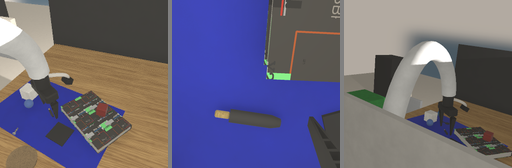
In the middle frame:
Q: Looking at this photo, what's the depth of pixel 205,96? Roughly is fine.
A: 14 centimeters
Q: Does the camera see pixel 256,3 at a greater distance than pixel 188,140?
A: Nope
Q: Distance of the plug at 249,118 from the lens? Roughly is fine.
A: 14 centimeters
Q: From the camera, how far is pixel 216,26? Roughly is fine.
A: 12 centimeters
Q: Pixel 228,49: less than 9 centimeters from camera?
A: Nope
